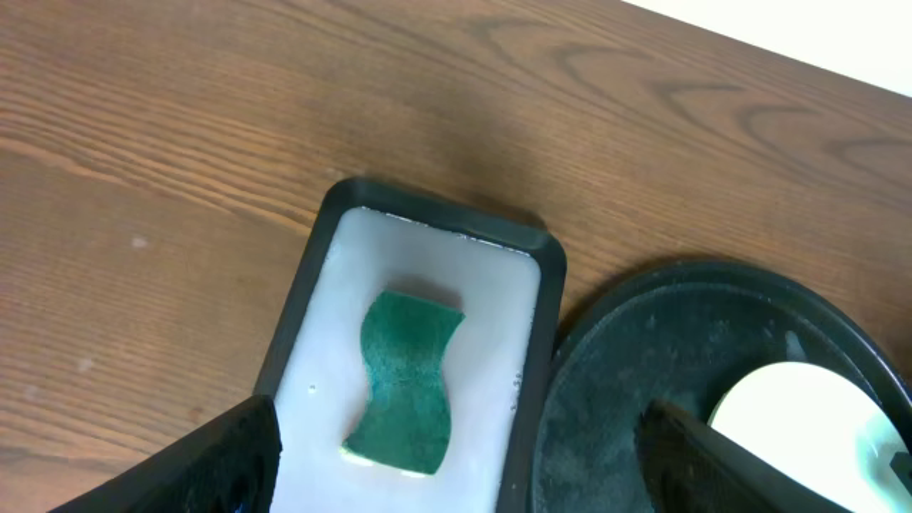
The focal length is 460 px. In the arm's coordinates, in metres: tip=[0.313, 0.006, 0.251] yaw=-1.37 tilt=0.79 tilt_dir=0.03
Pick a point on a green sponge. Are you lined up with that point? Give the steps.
Green sponge: at (401, 436)
Spot straight below the gripper: (396, 413)
Gap right in the picture ≈ 0.004 m
Gap up in the picture ≈ -0.014 m
Picture right, in the arm's axes = (cos(yaw), sin(yaw)) = (cos(-1.37), sin(-1.37)) = (0.199, -0.980)
Picture up, in the arm's axes = (-sin(yaw), cos(yaw)) = (0.980, 0.199)
Move = gap right · picture right + gap up · picture up = 0.004 · (0.199, -0.980) + (-0.014) · (0.980, 0.199) = (-0.013, -0.007) m
Goal = tip + move = (0.313, 0.006) + (-0.013, -0.007) = (0.300, -0.001) m
Length of the move = √((-0.013)² + (-0.007)²) = 0.015 m
Lined up (within 0.02 m)? 0.015 < 0.02, so yes
